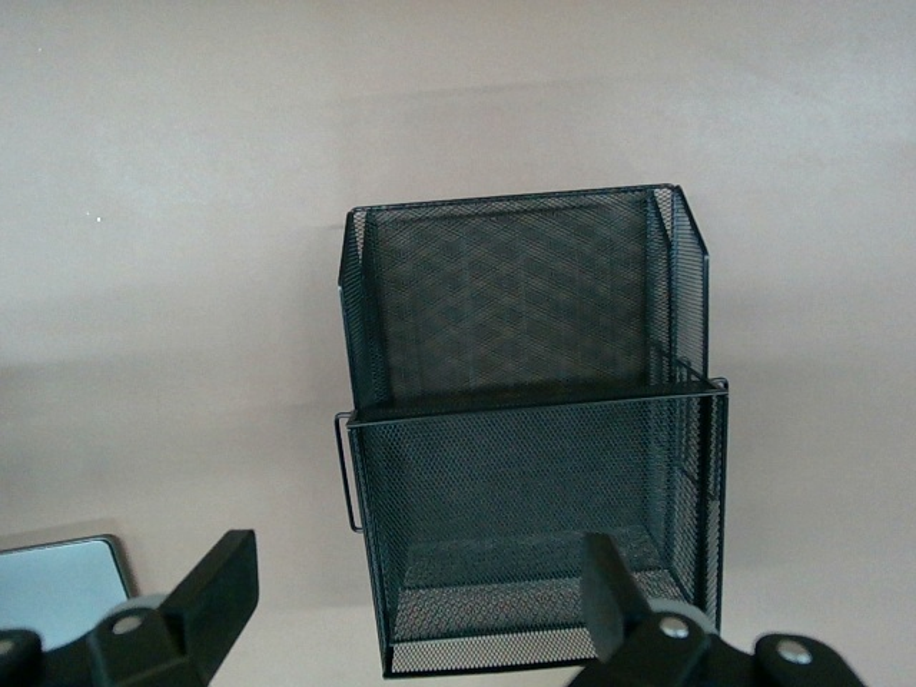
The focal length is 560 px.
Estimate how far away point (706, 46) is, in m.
0.45
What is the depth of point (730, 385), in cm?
51.0
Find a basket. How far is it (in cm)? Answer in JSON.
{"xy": [538, 404], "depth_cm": 35.0}
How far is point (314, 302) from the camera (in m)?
0.49
